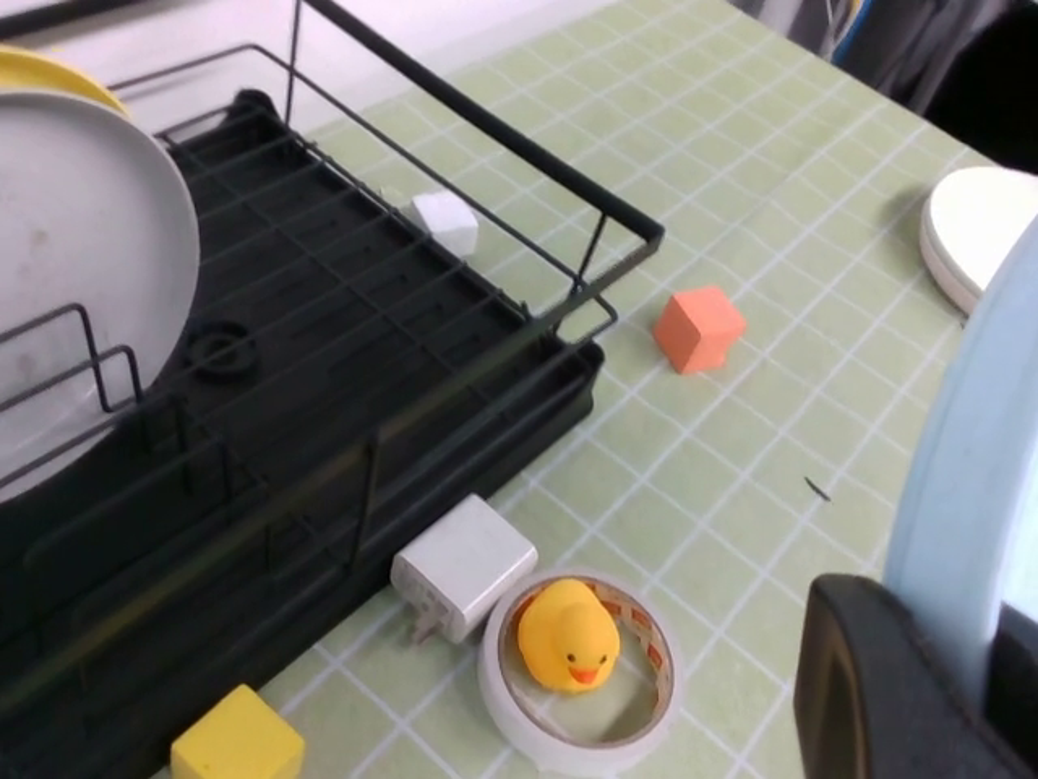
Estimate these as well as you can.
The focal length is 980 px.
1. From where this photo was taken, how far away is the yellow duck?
Somewhere near 0.441 m.
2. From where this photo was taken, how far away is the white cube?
Somewhere near 0.644 m.
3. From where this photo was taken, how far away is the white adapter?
Somewhere near 0.454 m.
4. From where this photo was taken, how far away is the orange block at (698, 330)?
Somewhere near 0.598 m.
